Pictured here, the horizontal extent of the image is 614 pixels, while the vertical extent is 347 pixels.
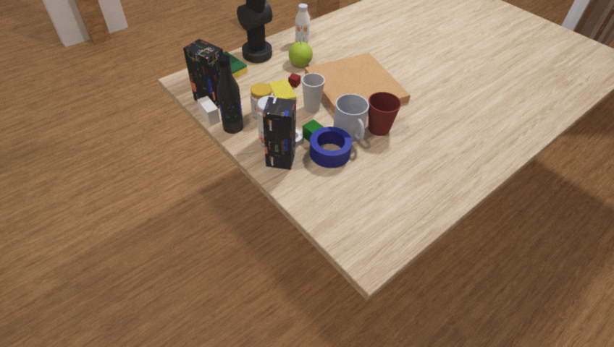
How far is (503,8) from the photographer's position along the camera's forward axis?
176.4 centimetres

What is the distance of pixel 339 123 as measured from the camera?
45.18 inches

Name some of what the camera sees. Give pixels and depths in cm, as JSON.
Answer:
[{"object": "cup", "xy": [380, 118], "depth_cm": 114.4}]

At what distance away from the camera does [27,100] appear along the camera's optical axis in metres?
2.423

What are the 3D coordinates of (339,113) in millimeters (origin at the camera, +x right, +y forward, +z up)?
(90, 1124, 163)

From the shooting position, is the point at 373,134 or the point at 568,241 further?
the point at 568,241

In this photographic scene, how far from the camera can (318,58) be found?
4.802 ft

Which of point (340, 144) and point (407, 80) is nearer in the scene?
point (340, 144)

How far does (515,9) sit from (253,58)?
116.8cm

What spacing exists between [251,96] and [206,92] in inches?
5.58

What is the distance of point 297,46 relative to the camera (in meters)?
1.372

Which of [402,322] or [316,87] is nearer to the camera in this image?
[316,87]

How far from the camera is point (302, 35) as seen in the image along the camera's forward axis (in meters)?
1.467

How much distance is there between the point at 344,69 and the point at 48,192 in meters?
1.554

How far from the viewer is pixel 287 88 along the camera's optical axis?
1.293m

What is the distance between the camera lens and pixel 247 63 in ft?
4.687

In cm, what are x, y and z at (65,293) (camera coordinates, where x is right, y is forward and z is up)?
(-96.1, 164.5, -47.7)

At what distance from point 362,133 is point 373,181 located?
13.6 cm
